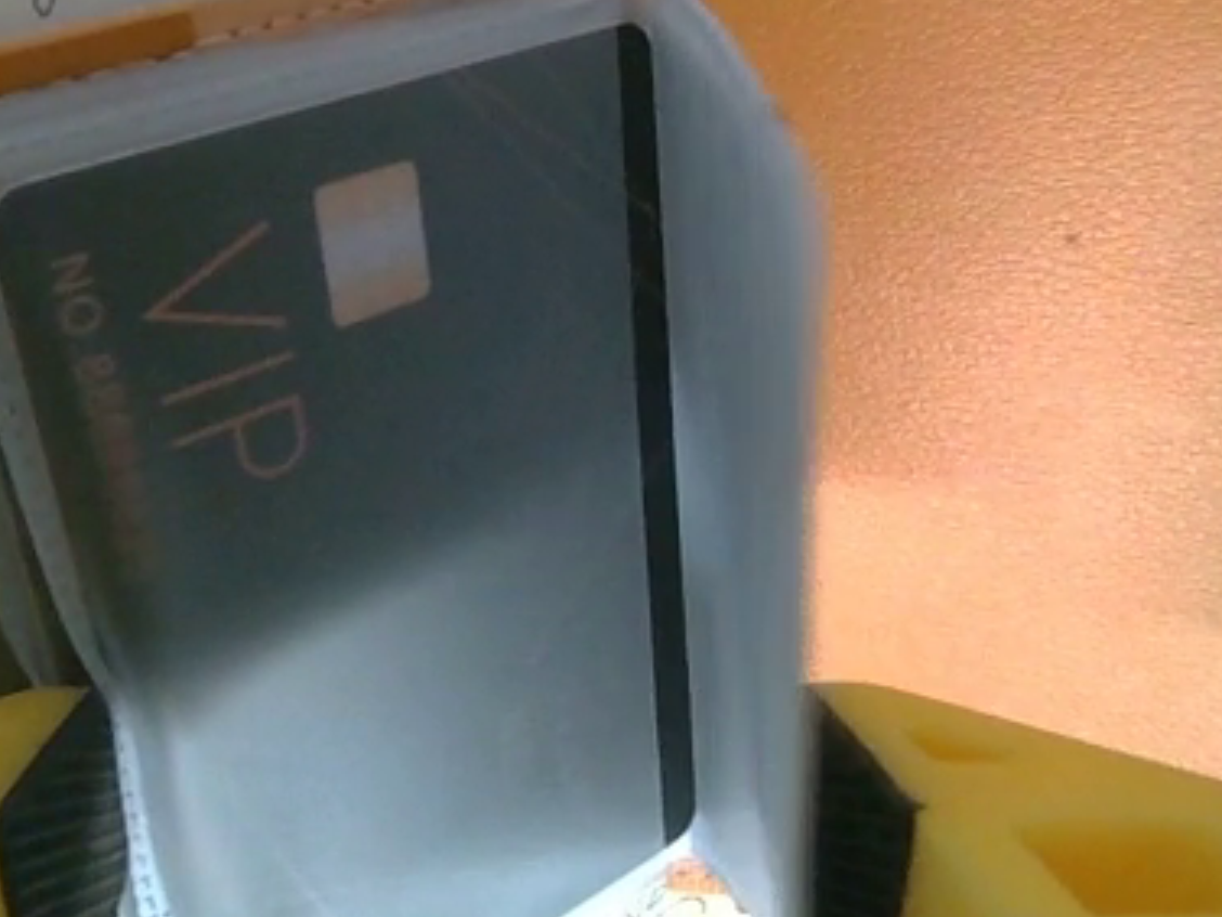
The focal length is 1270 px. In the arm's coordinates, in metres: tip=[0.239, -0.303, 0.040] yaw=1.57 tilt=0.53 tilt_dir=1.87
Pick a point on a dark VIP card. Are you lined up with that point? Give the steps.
Dark VIP card: at (355, 473)
Spot straight below the gripper: (383, 663)
Offset right in the image ≈ -0.002 m
Offset up in the image ≈ 0.017 m
Image right, in the arm's axes = (cos(yaw), sin(yaw)) = (cos(1.57), sin(1.57)) = (0.001, 1.000)
Image up, in the arm's axes = (-sin(yaw), cos(yaw)) = (-1.000, 0.001)
Move = offset right * image right + offset up * image up = -0.002 * (0.001, 1.000) + 0.017 * (-1.000, 0.001) = (-0.017, -0.002) m
New position = tip + move = (0.239, -0.303) + (-0.017, -0.002) = (0.222, -0.305) m
Length of the move = sqrt((-0.017)^2 + (-0.002)^2) = 0.017 m
Lined up (within 0.02 m)? 0.017 < 0.02, so yes
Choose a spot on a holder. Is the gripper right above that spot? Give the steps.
Holder: at (1070, 310)
Spot straight below the gripper: (383, 663)
Offset right in the image ≈ 0.055 m
Offset up in the image ≈ 0.025 m
Image right, in the arm's axes = (cos(yaw), sin(yaw)) = (cos(1.57), sin(1.57)) = (0.001, 1.000)
Image up, in the arm's axes = (-sin(yaw), cos(yaw)) = (-1.000, 0.001)
Move = offset right * image right + offset up * image up = 0.055 * (0.001, 1.000) + 0.025 * (-1.000, 0.001) = (-0.025, 0.055) m
New position = tip + move = (0.239, -0.303) + (-0.025, 0.055) = (0.214, -0.248) m
Length of the move = sqrt((-0.025)^2 + 0.055^2) = 0.060 m
Lined up (within 0.02 m)? 0.060 >= 0.02, so no
